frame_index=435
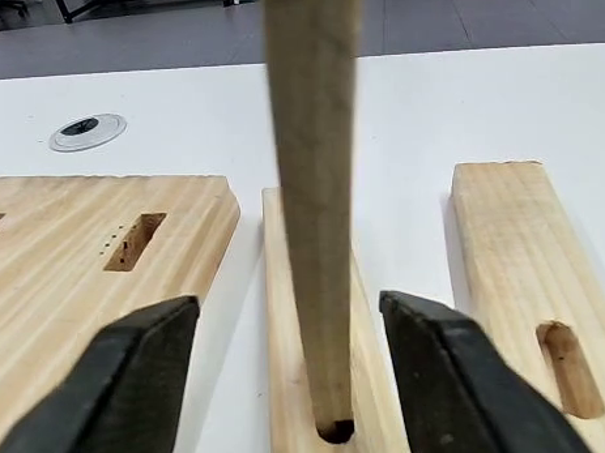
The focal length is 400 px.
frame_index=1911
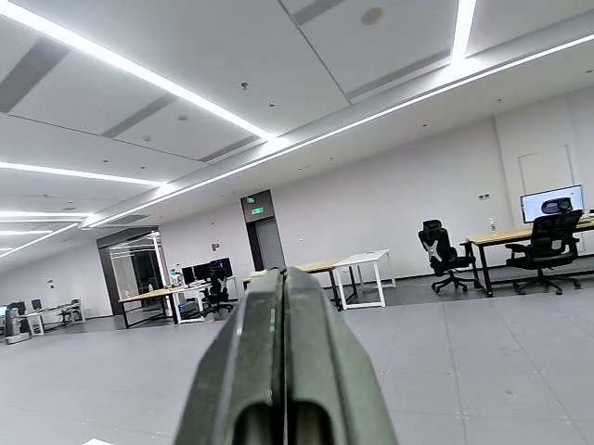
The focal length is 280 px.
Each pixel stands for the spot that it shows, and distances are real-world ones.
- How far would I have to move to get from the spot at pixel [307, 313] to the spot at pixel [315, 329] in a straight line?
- 4 mm
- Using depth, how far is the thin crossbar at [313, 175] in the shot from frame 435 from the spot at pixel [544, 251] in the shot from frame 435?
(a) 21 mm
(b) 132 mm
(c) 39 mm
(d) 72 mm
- b
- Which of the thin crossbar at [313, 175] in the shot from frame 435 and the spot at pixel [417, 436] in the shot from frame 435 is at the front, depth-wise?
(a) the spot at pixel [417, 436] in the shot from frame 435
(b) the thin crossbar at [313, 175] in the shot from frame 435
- b
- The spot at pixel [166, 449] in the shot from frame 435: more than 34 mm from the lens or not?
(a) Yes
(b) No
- a
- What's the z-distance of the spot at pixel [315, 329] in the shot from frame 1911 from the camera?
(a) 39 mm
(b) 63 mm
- b
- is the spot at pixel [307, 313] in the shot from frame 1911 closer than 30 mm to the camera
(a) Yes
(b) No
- b
